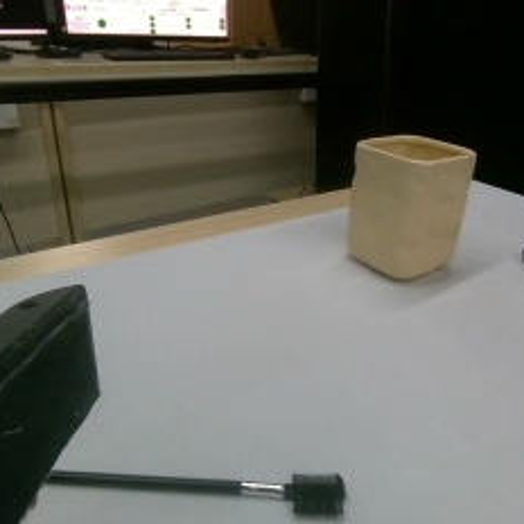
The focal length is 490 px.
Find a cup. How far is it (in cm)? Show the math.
Position in the image: (412, 204)
Opposite edges: (350, 196), (461, 218)
Size in pixels = √((461 − 350)² + (218 − 196)²) = 113 px
Real size ≈ 9.7 cm
Depth = focal length × real size / size in pixels = 490 × 9.7 / 113 = 42.1 cm
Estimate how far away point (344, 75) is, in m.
1.41
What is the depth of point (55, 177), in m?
1.44
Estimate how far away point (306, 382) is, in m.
0.31
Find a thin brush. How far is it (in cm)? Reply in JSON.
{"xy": [197, 484], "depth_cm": 23.6}
